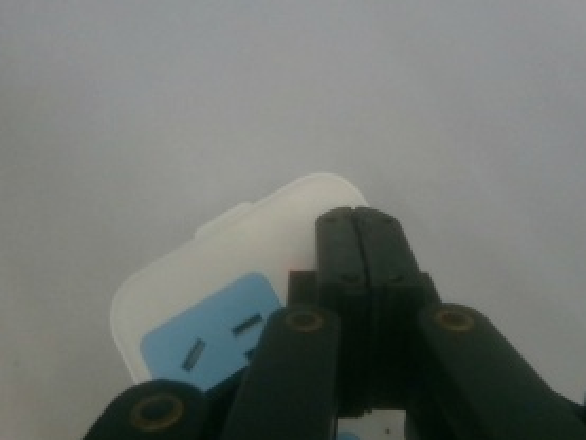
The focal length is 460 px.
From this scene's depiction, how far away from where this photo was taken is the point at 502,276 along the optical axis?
0.459 feet

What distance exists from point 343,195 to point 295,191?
0.043 feet

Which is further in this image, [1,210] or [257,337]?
[1,210]

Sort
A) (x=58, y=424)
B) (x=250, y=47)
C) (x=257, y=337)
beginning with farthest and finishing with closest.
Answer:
(x=250, y=47), (x=58, y=424), (x=257, y=337)

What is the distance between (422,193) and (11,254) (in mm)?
133

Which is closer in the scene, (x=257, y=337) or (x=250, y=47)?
(x=257, y=337)

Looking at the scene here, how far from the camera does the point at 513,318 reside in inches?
5.40

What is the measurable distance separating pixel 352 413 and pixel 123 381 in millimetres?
85

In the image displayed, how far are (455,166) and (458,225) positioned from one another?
2.0cm

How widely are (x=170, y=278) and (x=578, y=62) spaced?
15.0 cm

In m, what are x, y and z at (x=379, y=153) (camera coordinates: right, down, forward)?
(0.029, -0.022, 0.150)

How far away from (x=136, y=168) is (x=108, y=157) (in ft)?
0.033

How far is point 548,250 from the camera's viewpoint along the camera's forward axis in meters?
0.141

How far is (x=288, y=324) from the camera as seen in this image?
73 millimetres

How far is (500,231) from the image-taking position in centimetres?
14.3

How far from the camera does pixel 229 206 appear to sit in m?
0.149

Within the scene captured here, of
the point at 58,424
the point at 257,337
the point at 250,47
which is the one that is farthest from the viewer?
the point at 250,47

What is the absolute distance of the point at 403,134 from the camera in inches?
5.94

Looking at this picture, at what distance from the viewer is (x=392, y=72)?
0.155 meters

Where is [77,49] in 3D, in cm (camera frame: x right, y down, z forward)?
(-7.5, -6.0, 16.3)

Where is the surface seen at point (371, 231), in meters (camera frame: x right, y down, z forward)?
(0.017, 0.002, 0.097)

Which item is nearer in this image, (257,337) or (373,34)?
(257,337)

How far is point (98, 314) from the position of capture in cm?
14.5
